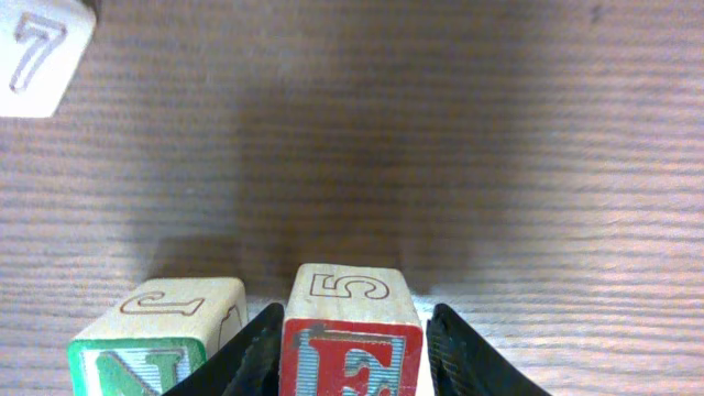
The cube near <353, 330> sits 2.1 centimeters from the gripper's fingertips.
